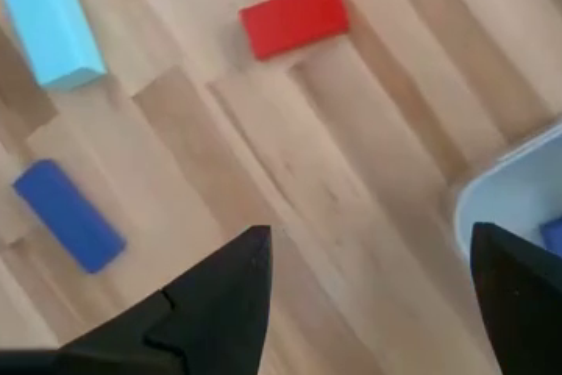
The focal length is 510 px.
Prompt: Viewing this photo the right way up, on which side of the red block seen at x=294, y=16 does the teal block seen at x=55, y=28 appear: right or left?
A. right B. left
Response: B.

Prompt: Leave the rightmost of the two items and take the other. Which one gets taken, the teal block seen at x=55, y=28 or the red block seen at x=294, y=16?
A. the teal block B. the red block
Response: A.

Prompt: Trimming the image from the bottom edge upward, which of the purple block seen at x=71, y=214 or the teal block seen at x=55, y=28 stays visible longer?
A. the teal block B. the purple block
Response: A.

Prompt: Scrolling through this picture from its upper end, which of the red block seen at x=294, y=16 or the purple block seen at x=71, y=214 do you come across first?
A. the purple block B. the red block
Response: B.

